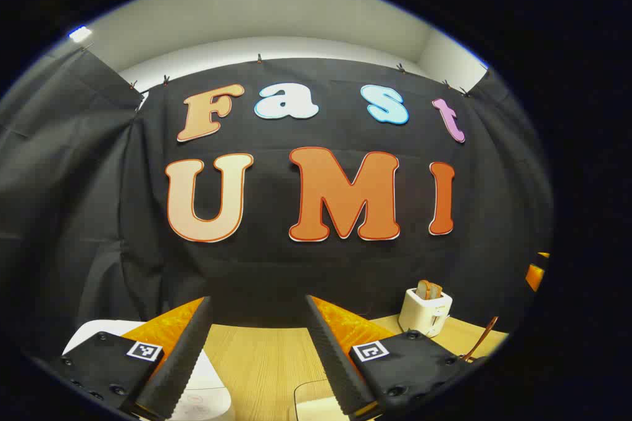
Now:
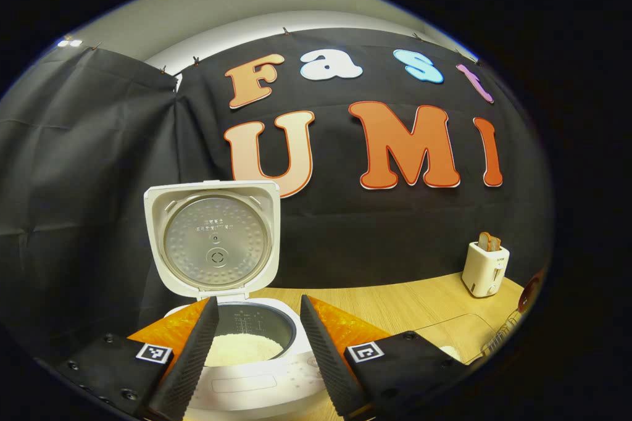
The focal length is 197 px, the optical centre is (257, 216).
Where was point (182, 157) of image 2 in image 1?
[126, 185]
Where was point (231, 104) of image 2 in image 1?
[179, 136]
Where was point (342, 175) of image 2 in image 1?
[272, 224]
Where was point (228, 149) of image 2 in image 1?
[166, 184]
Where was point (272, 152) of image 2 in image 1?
[206, 195]
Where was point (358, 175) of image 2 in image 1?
[287, 226]
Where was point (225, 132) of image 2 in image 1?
[167, 166]
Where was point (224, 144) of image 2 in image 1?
[165, 179]
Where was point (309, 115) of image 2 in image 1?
[248, 159]
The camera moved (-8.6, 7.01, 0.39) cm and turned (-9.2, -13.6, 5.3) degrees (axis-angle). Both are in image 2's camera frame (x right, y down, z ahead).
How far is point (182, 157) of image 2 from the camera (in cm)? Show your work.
In image 1: (126, 185)
Lens distortion: too large to triangulate
Estimated depth ≈ 90.6 cm
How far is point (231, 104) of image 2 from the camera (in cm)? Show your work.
In image 1: (179, 136)
Lens distortion: too large to triangulate
Estimated depth ≈ 73.1 cm
